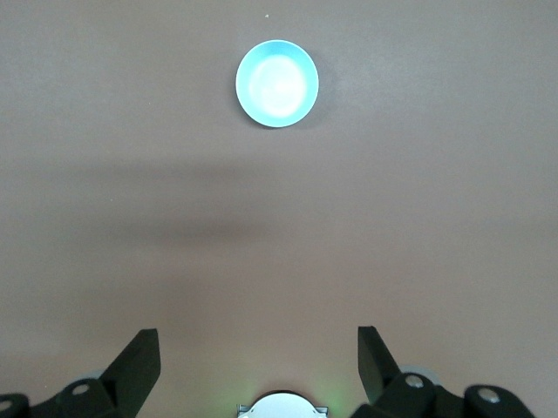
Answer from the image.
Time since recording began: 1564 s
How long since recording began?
1564 s

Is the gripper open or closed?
Open

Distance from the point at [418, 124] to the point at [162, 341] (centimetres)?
approximately 60.6 cm

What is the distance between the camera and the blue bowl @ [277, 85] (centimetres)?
approximately 52.5 cm

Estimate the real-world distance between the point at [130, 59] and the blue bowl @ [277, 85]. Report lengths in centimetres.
approximately 23.1 cm

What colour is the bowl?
The bowl is light blue.

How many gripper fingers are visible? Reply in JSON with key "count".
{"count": 2}

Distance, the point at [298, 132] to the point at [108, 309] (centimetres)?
approximately 47.9 cm

